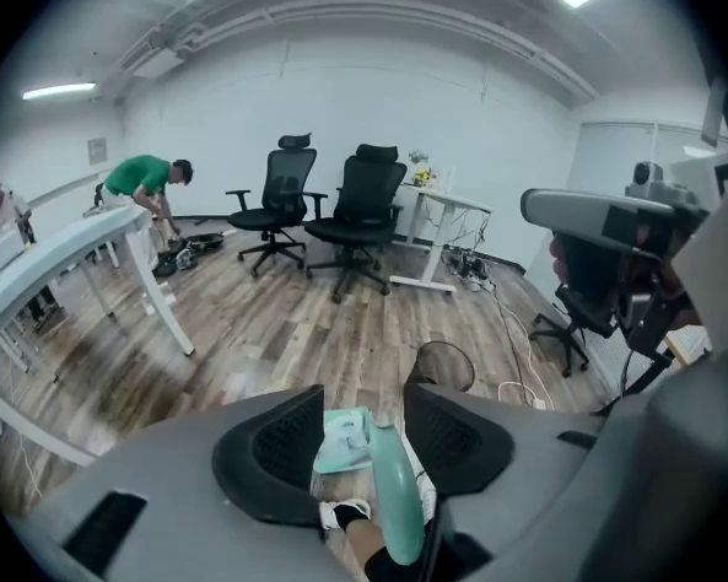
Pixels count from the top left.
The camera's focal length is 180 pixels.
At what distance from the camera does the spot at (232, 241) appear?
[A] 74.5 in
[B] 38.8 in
A

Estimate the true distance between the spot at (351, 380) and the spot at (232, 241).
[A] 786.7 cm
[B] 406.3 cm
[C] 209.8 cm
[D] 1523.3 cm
C

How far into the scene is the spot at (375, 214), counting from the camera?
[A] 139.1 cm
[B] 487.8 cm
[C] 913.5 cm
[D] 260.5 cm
A

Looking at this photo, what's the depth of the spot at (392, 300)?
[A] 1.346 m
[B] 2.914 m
A

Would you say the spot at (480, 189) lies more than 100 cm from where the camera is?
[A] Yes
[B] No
A

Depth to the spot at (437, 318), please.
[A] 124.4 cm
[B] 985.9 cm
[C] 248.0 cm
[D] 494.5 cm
A

